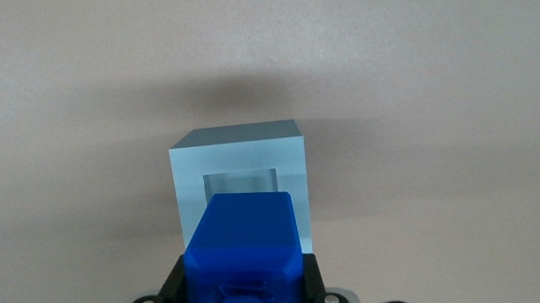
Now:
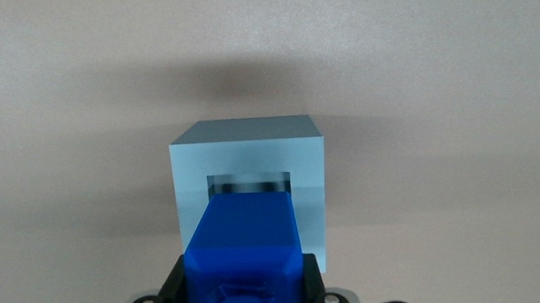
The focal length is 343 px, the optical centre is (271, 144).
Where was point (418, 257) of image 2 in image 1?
[401, 245]
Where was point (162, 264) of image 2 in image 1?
[166, 263]
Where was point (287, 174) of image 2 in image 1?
[274, 170]
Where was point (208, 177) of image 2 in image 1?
[205, 176]
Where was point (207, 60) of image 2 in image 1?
[199, 74]
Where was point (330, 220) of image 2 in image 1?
[318, 214]
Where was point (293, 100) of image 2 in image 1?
[278, 107]
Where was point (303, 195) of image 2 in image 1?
[289, 188]
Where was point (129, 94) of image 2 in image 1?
[131, 107]
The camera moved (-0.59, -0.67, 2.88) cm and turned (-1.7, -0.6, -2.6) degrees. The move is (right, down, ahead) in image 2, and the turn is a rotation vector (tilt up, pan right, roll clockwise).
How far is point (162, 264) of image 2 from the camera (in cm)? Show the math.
Match in image 1: (166, 263)
Lens distortion: small
Without the rotation = (166, 263) rotated by (1.7, 0.6, 2.6) degrees = (166, 247)
Disparity in y = 247 - 264 = -17 px
Pixels from centre = 247 - 144 = 103 px
Depth = (focal length × move down - pixels from centre × move ahead) / disparity = (343 × (-0.67) - 103 × 2.88) / (-17) = (-229.81 - 296.64) / (-17) = -526.45 / (-17) = 31.0 cm
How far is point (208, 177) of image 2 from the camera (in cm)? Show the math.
Match in image 1: (205, 176)
Lens distortion: small
Without the rotation = (205, 176) rotated by (1.7, 0.6, 2.6) degrees = (208, 163)
Disparity in y = 163 - 177 = -14 px
Pixels from centre = 163 - 144 = 19 px
Depth = (focal length × move down - pixels from centre × move ahead) / disparity = (343 × (-0.67) - 19 × 2.88) / (-14) = (-229.81 - 54.72) / (-14) = -284.53 / (-14) = 20.3 cm
